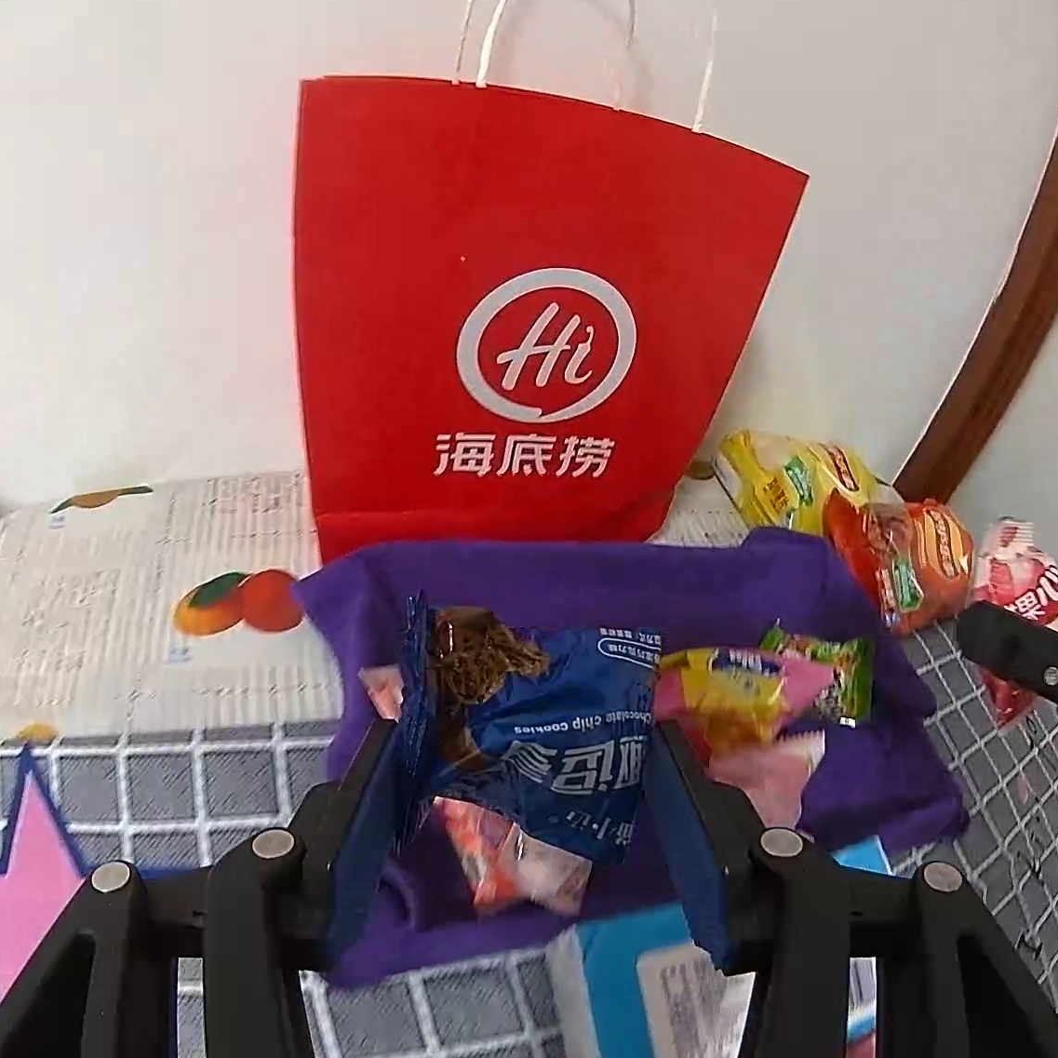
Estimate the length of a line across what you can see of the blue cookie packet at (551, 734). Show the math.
Real size ≈ 4.8 cm
Edge pixels: (401, 714), (645, 748)
Size in pixels = √((645 − 401)² + (748 − 714)²) = 246 px
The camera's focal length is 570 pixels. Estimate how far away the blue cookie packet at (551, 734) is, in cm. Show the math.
Distance from the camera = focal length × real size / size in pixels = 570 × 4.8 / 246 = 11.1 cm
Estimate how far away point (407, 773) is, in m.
0.104
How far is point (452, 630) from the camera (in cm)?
10.9
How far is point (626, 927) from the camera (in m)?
0.180
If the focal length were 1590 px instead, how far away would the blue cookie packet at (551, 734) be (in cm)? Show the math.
Distance from the camera = focal length × real size / size in pixels = 1590 × 4.8 / 246 = 31.0 cm
